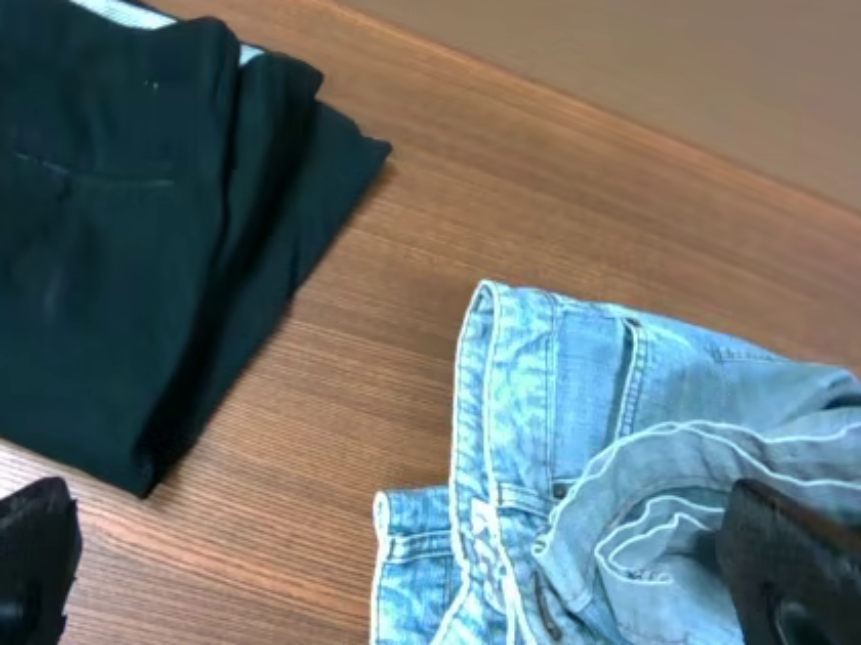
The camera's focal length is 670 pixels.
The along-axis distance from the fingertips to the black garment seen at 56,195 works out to 9.7 inches.
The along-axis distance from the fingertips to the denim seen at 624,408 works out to 8.7 inches.
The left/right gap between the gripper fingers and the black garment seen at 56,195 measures 6.9 inches to the left.
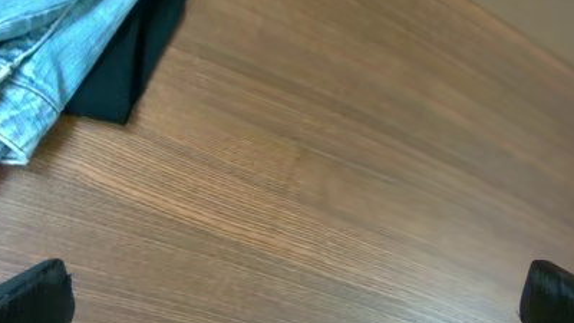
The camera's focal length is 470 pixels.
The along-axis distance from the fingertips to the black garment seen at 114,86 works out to 10.1 inches.
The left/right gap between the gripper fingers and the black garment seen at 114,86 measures 5.6 inches to the left.
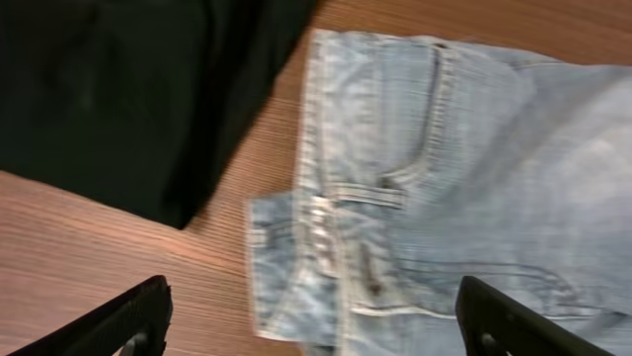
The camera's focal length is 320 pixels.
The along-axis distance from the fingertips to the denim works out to 5.4 inches.
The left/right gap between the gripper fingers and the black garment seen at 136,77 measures 4.6 inches to the left.
